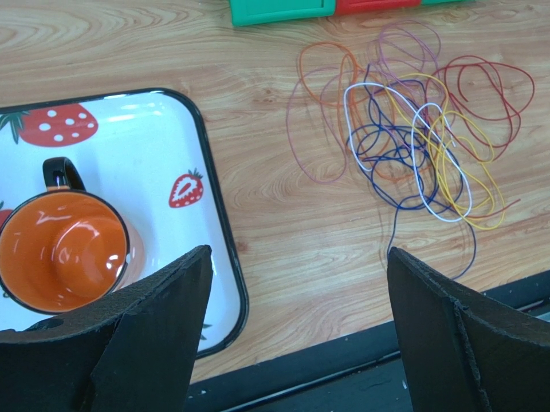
### Where along the depth axis is the strawberry-print tray @ <213, 197>, counting from the camera?
37.7 centimeters

### Say which is more distant from the camera: the orange mug @ <59, 249> or the surface at <395, 190>.
the surface at <395, 190>

### What's the distance to the surface at <89, 133> from the camera position?
37.5 centimeters

### If you measured from the camera, how much farther would the surface at <236, 395> be than the surface at <102, 357>?
29.1 centimeters

### Estimate how far from the lens the surface at <504, 76> is.
48.9 centimeters

